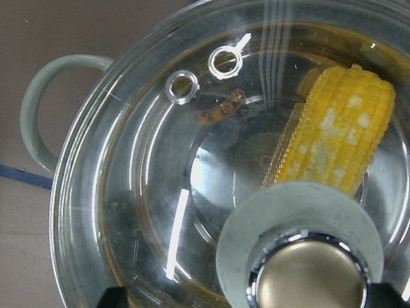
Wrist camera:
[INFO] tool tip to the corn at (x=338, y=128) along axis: 7.5 centimetres.
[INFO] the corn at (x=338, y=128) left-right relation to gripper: Right.
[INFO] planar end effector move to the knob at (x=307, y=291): Right by 2.1 centimetres, then up by 1.0 centimetres.
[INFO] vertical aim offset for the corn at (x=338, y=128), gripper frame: Up by 6.2 centimetres.
